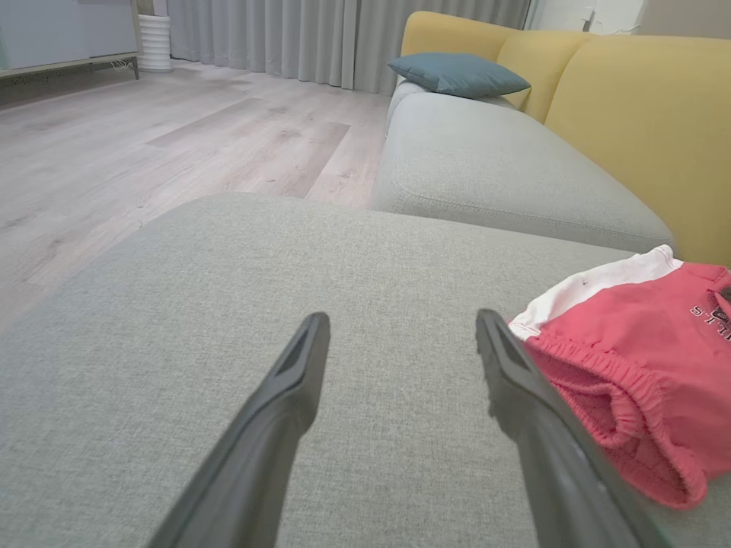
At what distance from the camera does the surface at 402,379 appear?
It's roughly 230 millimetres from the lens.
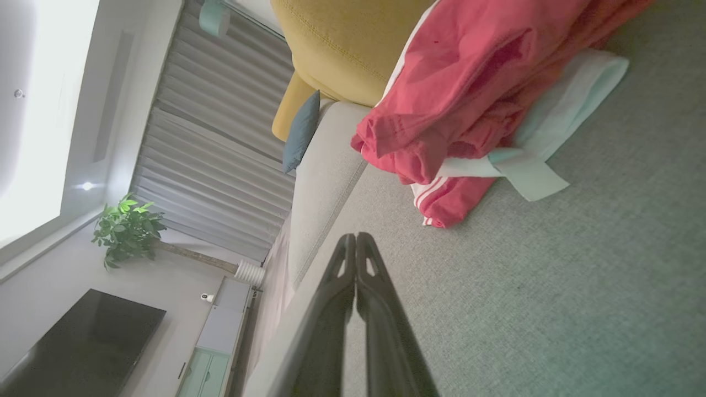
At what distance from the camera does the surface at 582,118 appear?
It's roughly 146 millimetres from the lens.
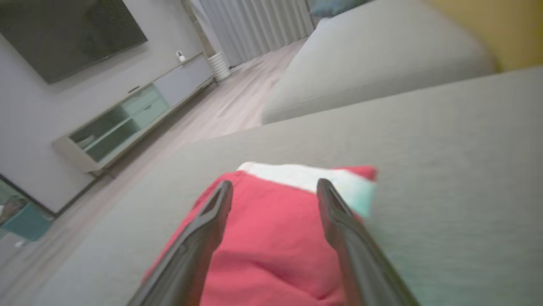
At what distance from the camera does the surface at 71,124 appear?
It's roughly 1869 millimetres from the lens.
